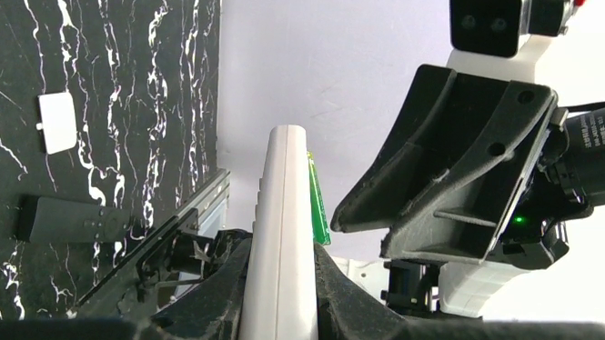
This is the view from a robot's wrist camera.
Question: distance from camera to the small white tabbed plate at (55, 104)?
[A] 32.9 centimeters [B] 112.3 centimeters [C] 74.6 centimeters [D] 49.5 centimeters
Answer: A

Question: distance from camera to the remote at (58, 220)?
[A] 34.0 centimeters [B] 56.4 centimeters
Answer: A

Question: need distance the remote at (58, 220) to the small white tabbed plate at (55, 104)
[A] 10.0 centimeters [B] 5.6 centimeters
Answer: A

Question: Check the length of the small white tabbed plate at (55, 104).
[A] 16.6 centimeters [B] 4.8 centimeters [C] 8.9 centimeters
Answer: B

